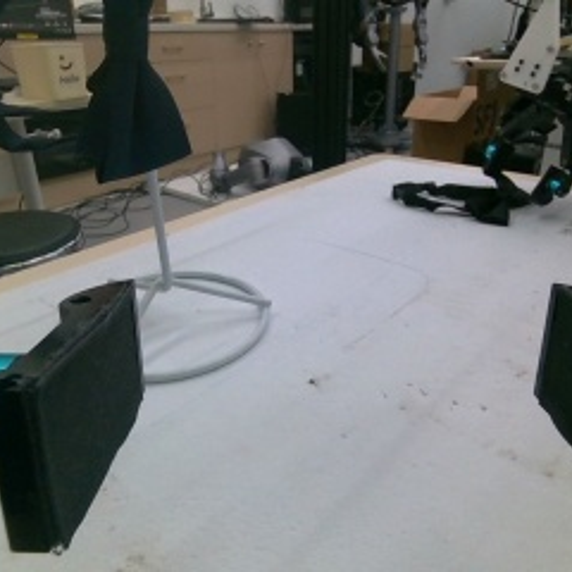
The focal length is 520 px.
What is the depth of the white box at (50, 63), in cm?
137.7
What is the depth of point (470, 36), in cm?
403.2
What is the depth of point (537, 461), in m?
0.23
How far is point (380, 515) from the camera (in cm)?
20.5
